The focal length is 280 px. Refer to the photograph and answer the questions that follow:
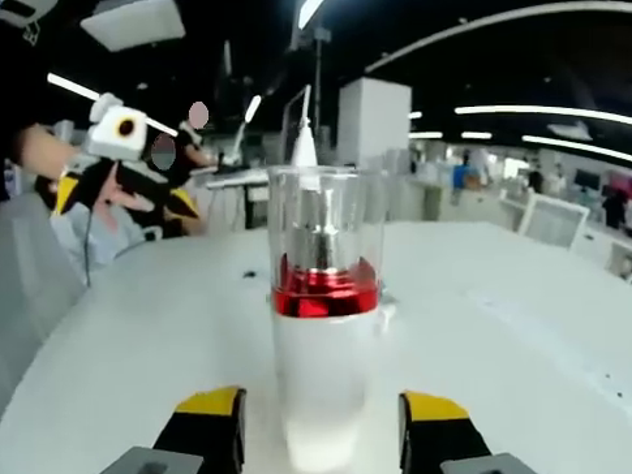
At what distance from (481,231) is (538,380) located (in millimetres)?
695

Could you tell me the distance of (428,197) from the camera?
3.554 m

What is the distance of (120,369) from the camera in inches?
7.33

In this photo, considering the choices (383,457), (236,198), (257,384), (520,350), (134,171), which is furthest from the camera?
(236,198)

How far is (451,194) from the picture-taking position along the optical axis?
8.858 feet

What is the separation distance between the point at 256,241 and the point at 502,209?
2422 mm

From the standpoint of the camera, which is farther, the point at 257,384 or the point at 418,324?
the point at 418,324

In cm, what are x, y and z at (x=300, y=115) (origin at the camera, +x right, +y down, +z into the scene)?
(-4.4, -33.7, 70.9)

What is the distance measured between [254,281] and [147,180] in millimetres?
203

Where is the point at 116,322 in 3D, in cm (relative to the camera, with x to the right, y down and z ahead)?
(-24.3, 9.5, 25.8)

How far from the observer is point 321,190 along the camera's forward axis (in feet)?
0.269

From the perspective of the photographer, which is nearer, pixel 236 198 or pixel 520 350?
pixel 520 350

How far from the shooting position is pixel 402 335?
0.855ft

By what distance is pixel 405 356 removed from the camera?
0.228 metres

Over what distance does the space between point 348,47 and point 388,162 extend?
1.942 m

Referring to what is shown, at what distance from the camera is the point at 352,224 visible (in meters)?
0.084

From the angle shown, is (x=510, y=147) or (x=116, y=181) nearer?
(x=116, y=181)

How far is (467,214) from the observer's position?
249.9cm

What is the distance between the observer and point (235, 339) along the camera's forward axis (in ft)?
0.824

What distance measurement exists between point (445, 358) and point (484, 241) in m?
0.549

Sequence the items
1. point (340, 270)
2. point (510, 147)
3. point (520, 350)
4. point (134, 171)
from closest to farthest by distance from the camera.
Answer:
point (340, 270), point (520, 350), point (134, 171), point (510, 147)

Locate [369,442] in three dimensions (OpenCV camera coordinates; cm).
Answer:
(3.4, 13.2, 14.1)

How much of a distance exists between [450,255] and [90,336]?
0.618 m
